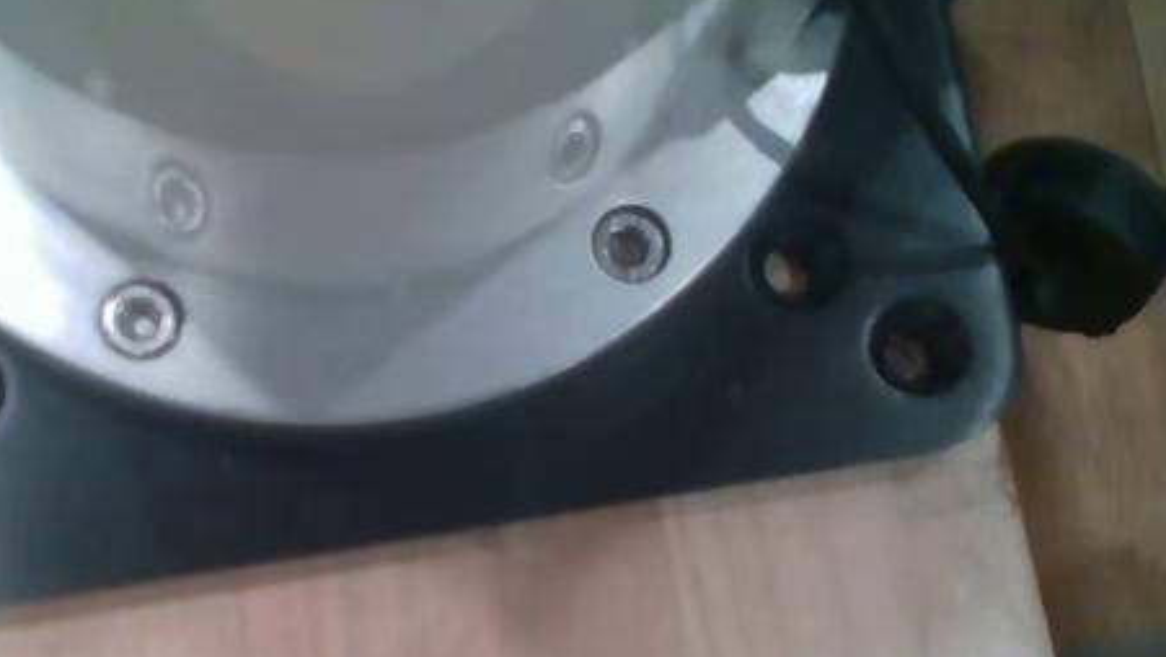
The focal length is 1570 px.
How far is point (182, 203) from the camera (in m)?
0.118
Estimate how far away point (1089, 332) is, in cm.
19.8
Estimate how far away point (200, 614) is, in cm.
18.2
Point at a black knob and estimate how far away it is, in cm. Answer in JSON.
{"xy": [1079, 239], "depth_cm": 19.1}
